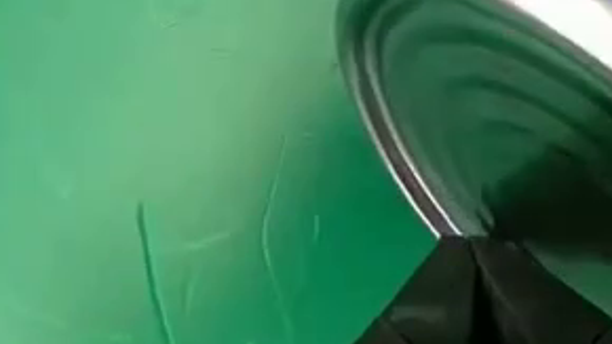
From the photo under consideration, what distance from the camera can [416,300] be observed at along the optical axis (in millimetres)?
79

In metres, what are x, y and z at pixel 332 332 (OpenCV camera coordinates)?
(0.005, 0.029, 0.124)

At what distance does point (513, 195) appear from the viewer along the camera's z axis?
9.8 centimetres

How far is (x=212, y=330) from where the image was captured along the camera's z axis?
0.12 m

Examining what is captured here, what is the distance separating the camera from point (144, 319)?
0.404ft

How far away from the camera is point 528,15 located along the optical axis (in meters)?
0.07

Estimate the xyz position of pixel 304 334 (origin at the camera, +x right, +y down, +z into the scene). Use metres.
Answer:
(0.000, 0.029, 0.124)

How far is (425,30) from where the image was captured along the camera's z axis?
0.09 m

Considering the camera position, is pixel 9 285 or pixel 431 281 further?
pixel 9 285

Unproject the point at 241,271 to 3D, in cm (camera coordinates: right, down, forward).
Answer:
(-1.1, 1.7, 12.3)

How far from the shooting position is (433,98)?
0.10 meters

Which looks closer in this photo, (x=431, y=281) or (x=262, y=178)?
(x=431, y=281)

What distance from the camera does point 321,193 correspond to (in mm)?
123

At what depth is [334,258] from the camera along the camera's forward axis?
12.3 centimetres

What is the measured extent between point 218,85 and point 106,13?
0.89 inches

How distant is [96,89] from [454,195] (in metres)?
0.06

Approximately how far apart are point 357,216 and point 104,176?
0.04 m

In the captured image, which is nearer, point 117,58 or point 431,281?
point 431,281

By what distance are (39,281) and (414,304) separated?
73mm

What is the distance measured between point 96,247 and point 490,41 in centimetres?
7.9
